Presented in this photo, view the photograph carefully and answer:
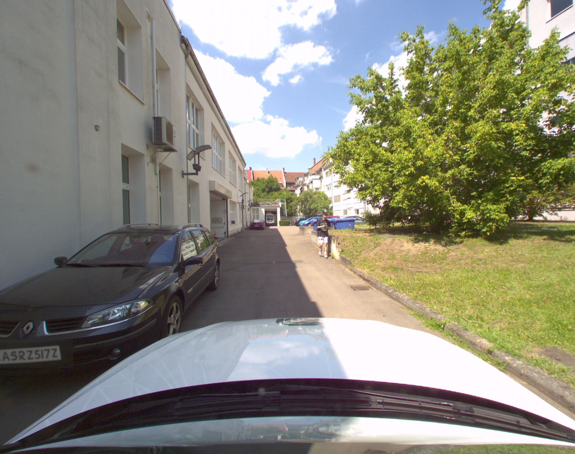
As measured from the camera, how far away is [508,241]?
297 inches

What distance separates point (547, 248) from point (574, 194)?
399 inches

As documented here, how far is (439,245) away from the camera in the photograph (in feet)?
26.1

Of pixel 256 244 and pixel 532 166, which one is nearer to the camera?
pixel 532 166

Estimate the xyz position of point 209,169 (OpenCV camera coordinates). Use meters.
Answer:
(-4.53, -3.27, 15.30)

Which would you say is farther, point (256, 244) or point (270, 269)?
point (256, 244)

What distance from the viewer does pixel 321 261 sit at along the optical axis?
946cm

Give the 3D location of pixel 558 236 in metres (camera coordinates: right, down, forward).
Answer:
(8.12, 0.28, 7.79)

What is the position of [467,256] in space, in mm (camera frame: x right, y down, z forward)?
(4647, 742, 6799)

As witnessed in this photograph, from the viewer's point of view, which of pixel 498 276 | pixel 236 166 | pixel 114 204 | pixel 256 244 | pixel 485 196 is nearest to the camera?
pixel 498 276

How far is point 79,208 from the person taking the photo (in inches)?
186

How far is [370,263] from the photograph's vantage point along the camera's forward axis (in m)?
7.72

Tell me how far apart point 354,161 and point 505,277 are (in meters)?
6.20

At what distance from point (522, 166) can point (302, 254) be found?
804cm

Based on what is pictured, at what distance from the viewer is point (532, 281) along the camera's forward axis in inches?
195

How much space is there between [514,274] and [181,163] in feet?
34.5

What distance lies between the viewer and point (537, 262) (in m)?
5.77

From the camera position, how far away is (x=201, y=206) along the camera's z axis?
13617 millimetres

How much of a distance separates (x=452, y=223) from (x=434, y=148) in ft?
10.2

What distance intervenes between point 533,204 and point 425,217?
8909mm

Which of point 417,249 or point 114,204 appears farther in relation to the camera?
point 417,249

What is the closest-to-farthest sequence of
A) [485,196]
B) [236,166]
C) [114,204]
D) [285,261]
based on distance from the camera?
1. [114,204]
2. [485,196]
3. [285,261]
4. [236,166]

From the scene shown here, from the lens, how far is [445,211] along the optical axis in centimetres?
973
